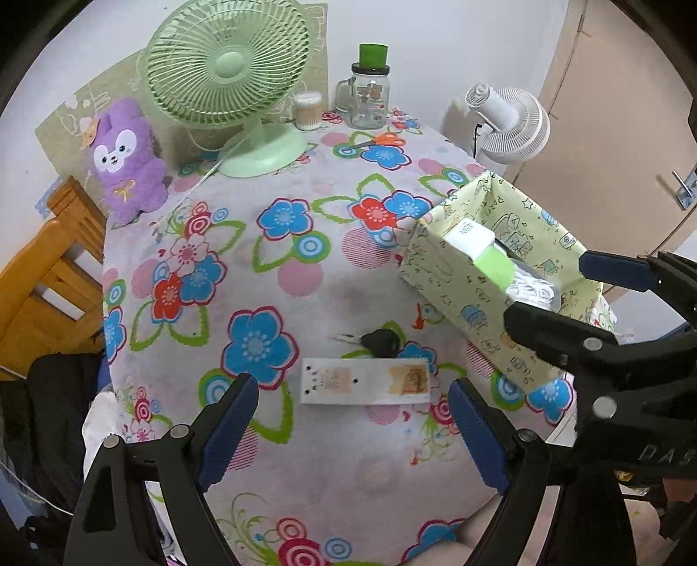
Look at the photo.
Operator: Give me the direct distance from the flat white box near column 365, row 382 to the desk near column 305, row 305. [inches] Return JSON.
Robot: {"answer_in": 4.3}
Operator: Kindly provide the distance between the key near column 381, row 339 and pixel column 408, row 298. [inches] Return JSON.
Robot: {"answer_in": 2.4}
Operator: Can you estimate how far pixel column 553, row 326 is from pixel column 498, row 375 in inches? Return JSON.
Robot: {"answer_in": 8.5}
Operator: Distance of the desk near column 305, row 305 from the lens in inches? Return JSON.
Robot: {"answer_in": 11.5}
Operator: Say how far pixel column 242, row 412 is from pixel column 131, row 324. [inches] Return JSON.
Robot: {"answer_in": 12.2}
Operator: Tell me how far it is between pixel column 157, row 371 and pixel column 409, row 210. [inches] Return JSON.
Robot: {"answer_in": 15.5}
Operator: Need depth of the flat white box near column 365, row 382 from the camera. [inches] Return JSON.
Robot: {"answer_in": 9.4}
